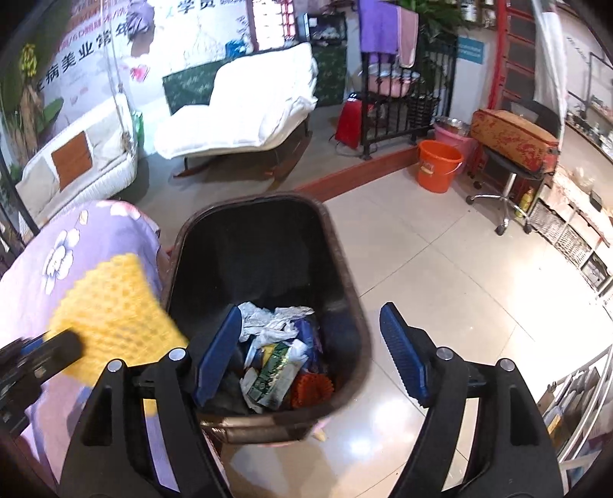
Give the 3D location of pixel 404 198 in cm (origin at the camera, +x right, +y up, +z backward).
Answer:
(54.3, 29.0, -126.8)

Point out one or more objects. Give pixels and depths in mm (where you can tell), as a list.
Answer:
- bin (345, 268): 240 mm
- orange foam net (310, 387)

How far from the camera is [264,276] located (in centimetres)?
43.2

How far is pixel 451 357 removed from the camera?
0.215ft

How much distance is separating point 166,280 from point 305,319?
28.4cm

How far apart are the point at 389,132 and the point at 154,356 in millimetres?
1591

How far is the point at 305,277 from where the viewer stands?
422 mm

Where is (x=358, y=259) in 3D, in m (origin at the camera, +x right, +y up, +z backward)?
(0.205, -0.045, -0.996)

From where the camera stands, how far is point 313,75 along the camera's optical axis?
4.239 feet

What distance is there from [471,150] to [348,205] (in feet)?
3.367

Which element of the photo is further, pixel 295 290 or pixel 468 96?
pixel 468 96

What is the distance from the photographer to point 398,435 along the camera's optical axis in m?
0.516

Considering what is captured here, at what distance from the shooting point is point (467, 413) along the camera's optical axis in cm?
50.8

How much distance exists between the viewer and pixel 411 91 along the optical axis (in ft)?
3.885

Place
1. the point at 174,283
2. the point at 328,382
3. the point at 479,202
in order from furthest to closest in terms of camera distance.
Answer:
the point at 479,202 > the point at 328,382 > the point at 174,283

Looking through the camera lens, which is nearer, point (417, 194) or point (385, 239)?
point (385, 239)

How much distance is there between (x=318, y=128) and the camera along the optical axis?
1.721 m
